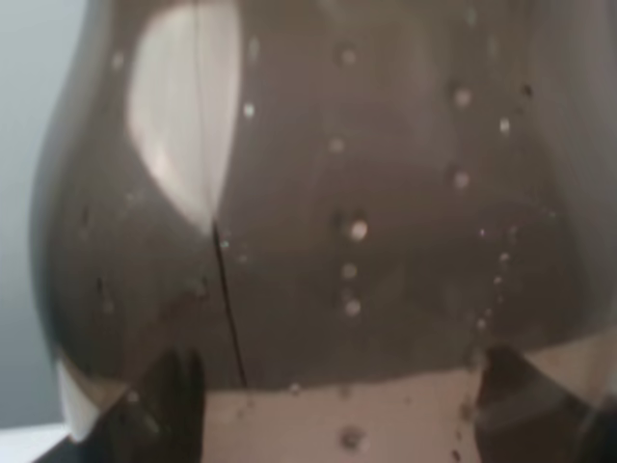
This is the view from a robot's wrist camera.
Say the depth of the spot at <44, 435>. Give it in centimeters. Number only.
33.1
